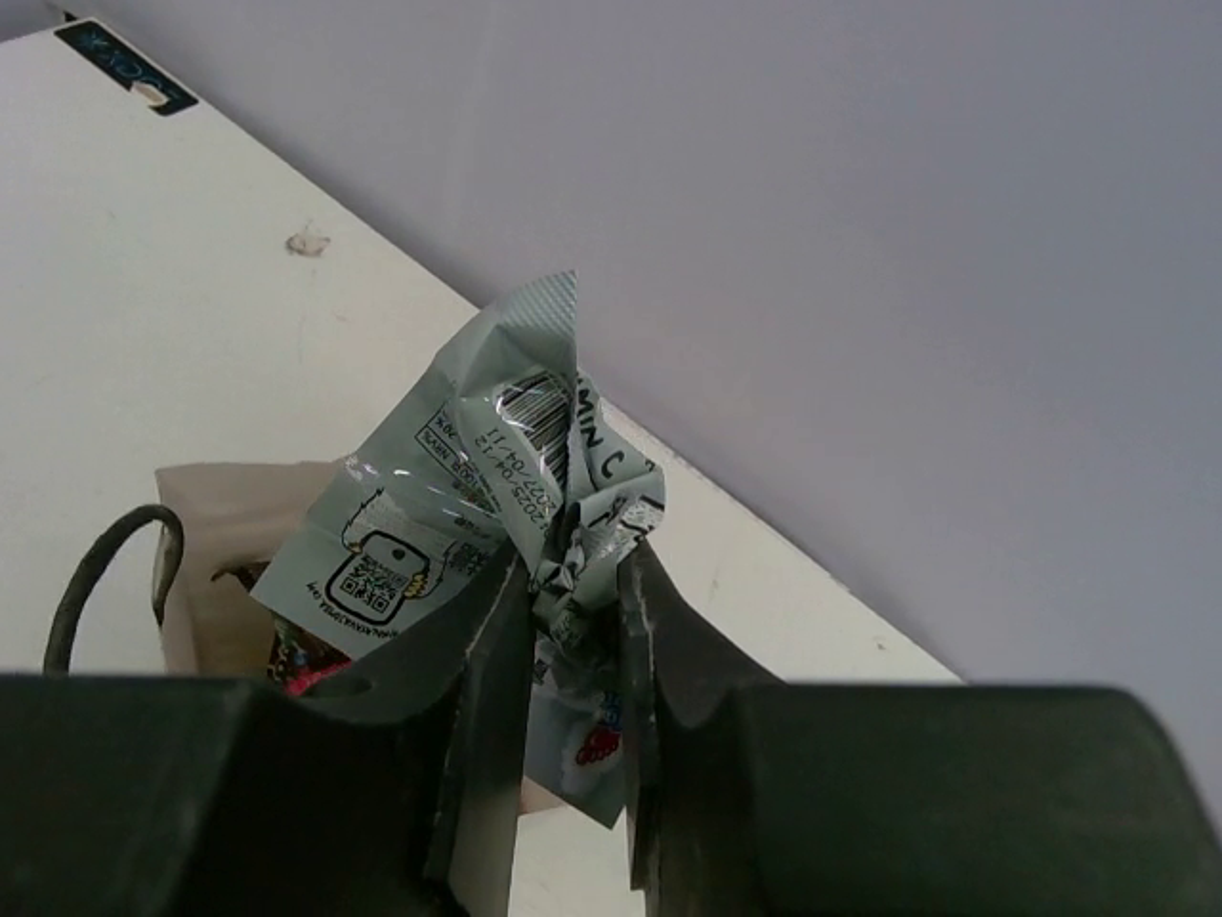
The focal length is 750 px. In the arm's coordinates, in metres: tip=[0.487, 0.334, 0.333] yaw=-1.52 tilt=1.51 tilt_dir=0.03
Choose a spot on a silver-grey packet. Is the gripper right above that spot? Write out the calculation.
Silver-grey packet: pixel (499, 449)
Going straight down, the gripper lands at: (579, 553)
Offset right in the image ≈ -0.022 m
Offset up in the image ≈ 0.001 m
Image right, in the arm's axes = (cos(yaw), sin(yaw)) = (cos(-1.52), sin(-1.52)) = (0.051, -0.999)
Image up, in the arm's axes = (-sin(yaw), cos(yaw)) = (0.999, 0.051)
Move = offset right × image right + offset up × image up = -0.022 × (0.051, -0.999) + 0.001 × (0.999, 0.051) = (0.000, 0.022) m
Target = tip + move = (0.487, 0.334) + (0.000, 0.022) = (0.487, 0.356) m
Distance to move = √(0.000² + 0.022²) = 0.022 m
Lined up (within 0.02 m)? 0.022 ≥ 0.02, so no
